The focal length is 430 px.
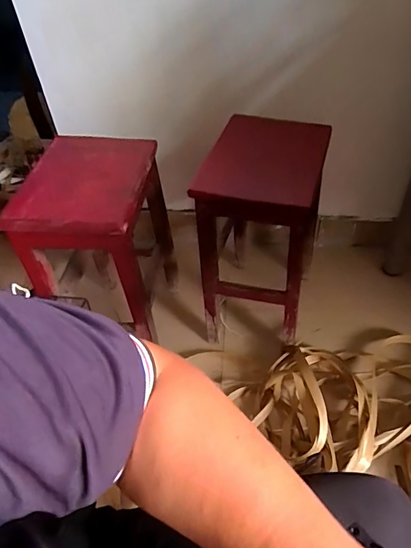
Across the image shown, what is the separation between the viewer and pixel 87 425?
0.224 m

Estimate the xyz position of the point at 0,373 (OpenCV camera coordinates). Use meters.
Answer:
(-0.086, 0.044, 0.195)

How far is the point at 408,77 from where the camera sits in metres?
1.165

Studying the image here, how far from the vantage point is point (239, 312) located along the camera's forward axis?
123.6 cm

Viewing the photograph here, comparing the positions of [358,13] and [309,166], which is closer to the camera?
[309,166]

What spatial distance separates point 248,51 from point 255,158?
1.321ft

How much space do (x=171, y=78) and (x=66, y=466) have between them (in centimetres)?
131.7

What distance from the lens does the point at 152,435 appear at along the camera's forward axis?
259mm

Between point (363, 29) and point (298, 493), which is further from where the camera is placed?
point (363, 29)

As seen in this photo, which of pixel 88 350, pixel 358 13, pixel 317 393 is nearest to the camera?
pixel 88 350

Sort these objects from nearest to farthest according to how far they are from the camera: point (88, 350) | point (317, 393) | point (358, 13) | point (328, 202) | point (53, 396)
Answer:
point (53, 396), point (88, 350), point (317, 393), point (358, 13), point (328, 202)

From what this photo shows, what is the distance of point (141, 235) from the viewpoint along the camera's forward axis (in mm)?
1491

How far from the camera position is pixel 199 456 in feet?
0.808

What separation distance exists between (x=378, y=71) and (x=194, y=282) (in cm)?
77.1

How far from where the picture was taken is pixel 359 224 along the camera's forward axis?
4.514ft

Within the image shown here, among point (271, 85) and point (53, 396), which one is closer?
point (53, 396)

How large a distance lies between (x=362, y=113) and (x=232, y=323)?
0.699 meters

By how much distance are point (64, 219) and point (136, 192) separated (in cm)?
14.1

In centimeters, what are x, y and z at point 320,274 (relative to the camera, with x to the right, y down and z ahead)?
(36.8, 0.8, 132.5)

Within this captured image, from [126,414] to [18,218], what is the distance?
654 mm

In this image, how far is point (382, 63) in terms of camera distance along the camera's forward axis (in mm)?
1154

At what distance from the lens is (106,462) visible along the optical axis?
0.239m

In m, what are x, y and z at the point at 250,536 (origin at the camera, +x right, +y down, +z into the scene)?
(0.025, 0.145, 0.221)
